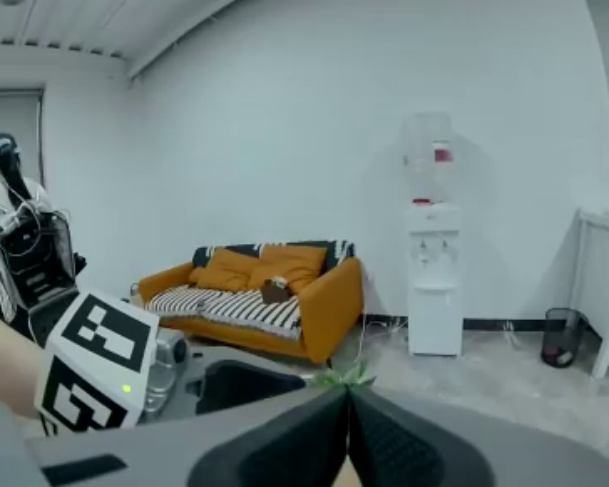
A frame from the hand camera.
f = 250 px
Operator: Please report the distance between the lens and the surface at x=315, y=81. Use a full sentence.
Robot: The depth of the surface at x=315, y=81 is 1.7 meters.
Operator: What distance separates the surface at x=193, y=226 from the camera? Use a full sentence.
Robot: In camera coordinates, the surface at x=193, y=226 has a depth of 2.6 meters.
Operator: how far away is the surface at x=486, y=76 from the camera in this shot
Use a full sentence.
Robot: The surface at x=486, y=76 sits 1.1 meters from the camera.
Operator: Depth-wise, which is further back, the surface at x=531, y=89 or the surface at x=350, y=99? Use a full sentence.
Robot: Seen from the camera, of the surface at x=531, y=89 and the surface at x=350, y=99 the further one is the surface at x=350, y=99.
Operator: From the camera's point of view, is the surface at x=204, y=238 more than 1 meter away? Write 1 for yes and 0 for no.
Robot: 1
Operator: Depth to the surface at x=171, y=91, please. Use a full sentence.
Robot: In this image, the depth of the surface at x=171, y=91 is roughly 2.4 meters.
